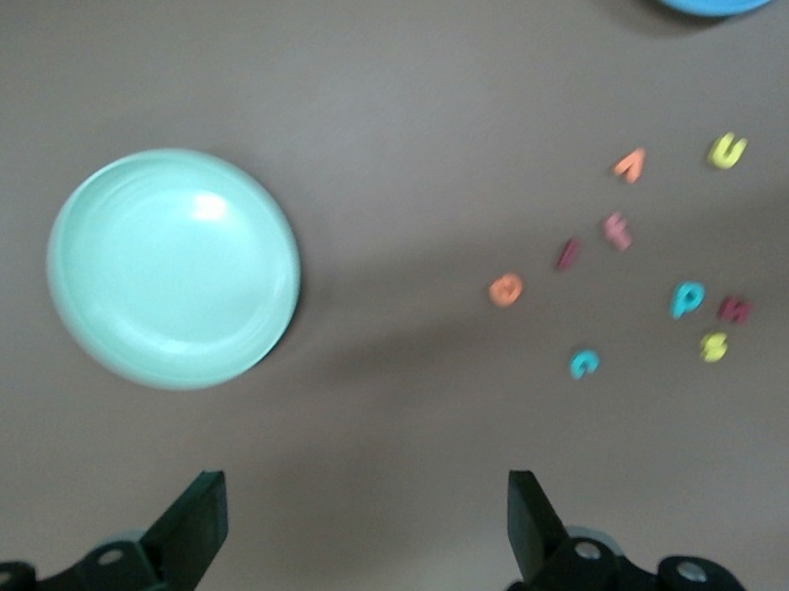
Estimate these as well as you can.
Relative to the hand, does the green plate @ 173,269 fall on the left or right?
left

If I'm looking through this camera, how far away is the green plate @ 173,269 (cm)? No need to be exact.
41 cm

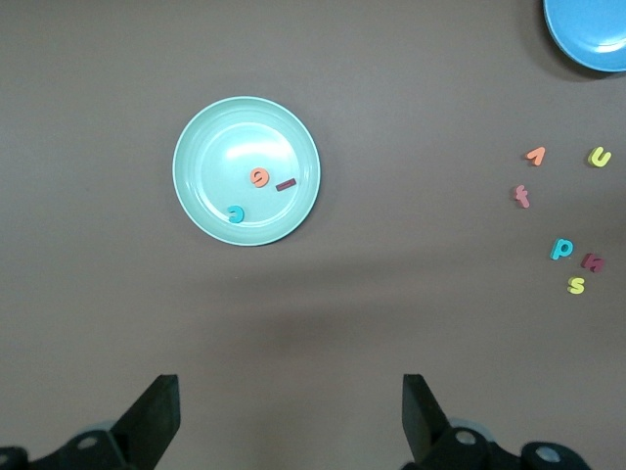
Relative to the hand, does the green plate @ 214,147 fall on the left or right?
left

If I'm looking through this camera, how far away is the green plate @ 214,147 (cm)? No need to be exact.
52 cm

